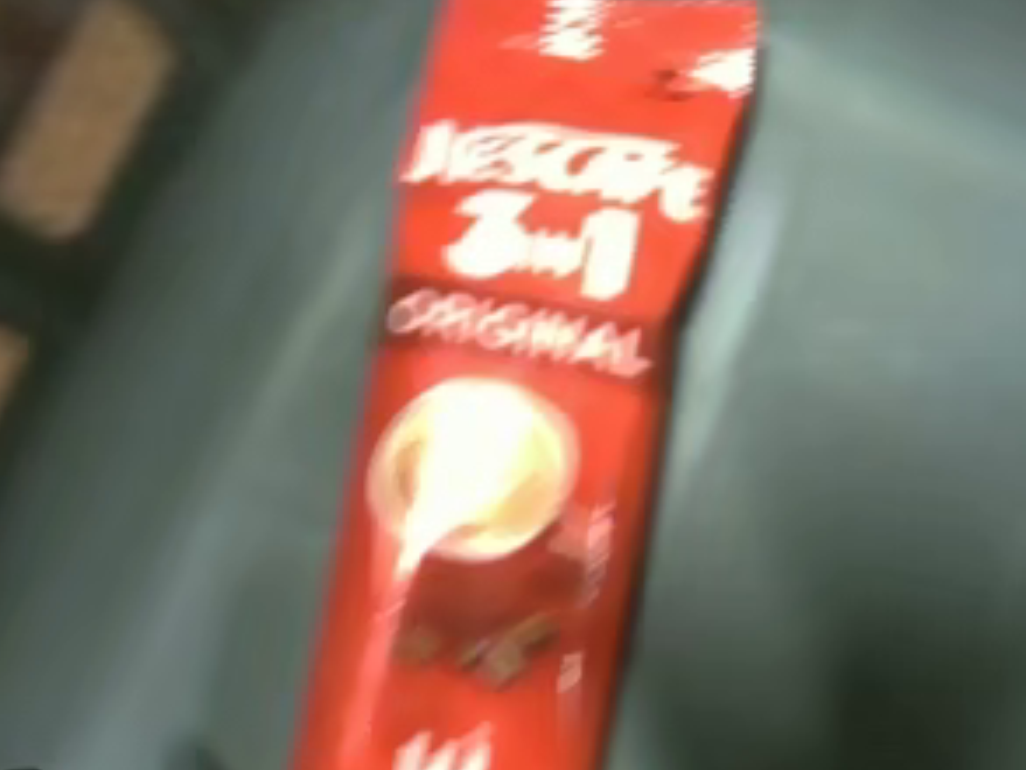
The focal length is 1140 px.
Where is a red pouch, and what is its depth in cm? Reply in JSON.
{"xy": [562, 162], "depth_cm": 11.9}
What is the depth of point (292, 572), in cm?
12.1
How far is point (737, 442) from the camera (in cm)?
12.3
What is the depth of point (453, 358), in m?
0.116
